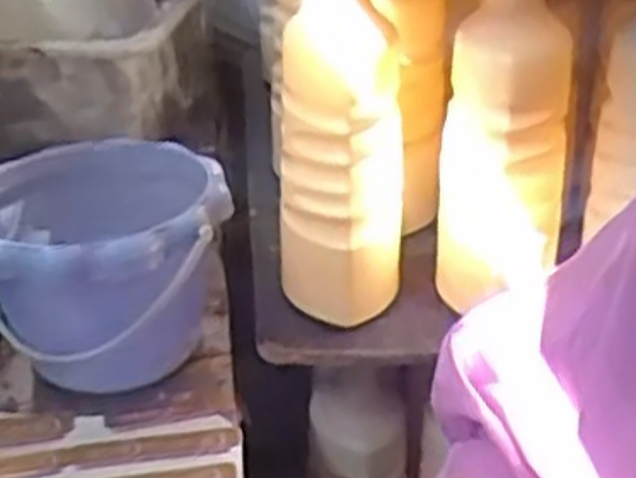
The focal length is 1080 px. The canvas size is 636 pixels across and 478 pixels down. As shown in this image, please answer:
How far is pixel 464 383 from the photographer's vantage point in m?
0.401

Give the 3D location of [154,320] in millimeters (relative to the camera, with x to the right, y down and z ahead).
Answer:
(-96, 48, 640)

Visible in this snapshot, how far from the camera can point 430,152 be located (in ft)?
2.527

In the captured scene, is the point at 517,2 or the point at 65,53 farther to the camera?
the point at 65,53

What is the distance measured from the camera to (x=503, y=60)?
0.615 m

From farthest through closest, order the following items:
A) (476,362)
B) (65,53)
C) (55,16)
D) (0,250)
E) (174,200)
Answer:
(55,16) > (65,53) > (174,200) > (0,250) > (476,362)

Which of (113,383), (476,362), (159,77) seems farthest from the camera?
(159,77)

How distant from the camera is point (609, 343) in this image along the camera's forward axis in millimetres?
297

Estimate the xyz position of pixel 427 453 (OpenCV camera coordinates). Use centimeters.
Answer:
(7.8, 15.4, 76.9)

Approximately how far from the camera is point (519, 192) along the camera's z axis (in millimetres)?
634

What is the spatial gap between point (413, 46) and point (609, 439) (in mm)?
459

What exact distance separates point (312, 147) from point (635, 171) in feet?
0.631

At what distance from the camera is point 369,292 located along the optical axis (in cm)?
68.4

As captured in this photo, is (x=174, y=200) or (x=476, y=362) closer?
(x=476, y=362)

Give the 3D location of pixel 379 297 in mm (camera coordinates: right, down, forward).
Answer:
(39, 38, 691)

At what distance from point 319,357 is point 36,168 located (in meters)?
0.232

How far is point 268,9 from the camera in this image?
3.481ft

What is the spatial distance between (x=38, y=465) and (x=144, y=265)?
127 mm

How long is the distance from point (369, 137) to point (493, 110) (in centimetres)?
7.4

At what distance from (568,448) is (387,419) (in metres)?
0.423

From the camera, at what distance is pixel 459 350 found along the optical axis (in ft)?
1.353

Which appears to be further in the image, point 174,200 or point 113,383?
point 174,200

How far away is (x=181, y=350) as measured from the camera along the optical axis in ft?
2.301
